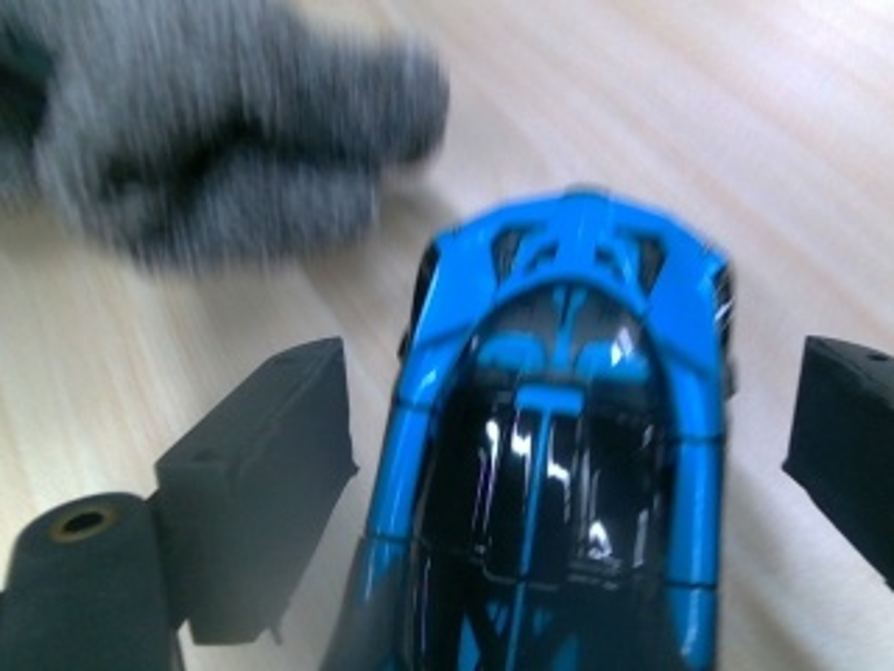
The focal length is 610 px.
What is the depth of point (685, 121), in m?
0.174
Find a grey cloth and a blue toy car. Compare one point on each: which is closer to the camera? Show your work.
Grey cloth: pixel (205, 124), depth ≈ 11.9 cm
Blue toy car: pixel (537, 552), depth ≈ 9.2 cm
Comparison: 9.2 < 11.9
Answer: blue toy car
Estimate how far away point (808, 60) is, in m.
0.180
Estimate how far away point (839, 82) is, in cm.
17.4
